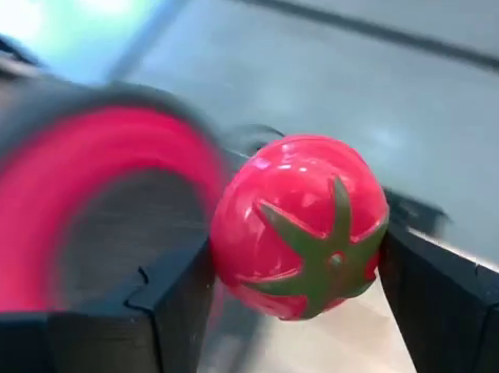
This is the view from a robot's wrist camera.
required jaw opening for the red fruit (mm) = 45
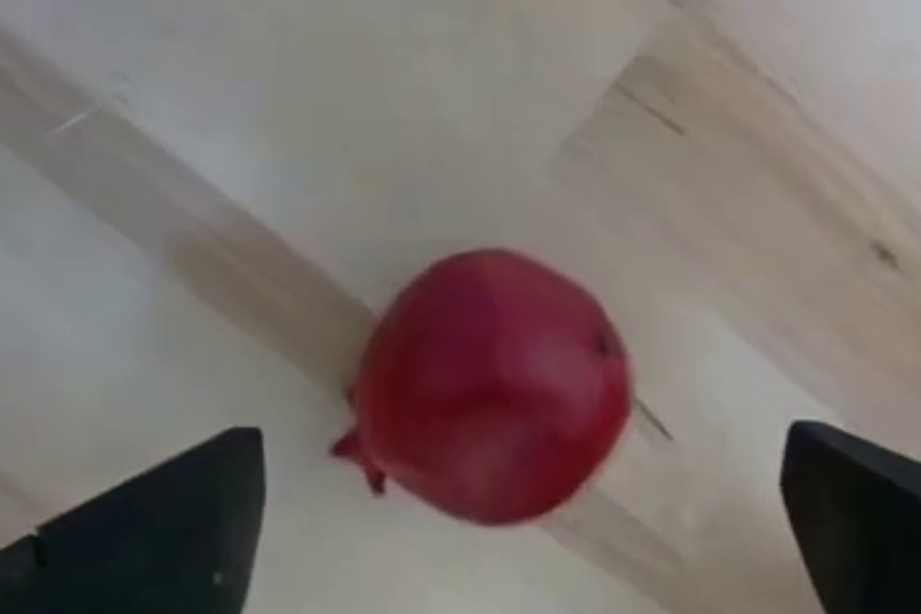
required jaw opening for the dark red pomegranate-like fruit seen at [489, 395] (mm) = 45
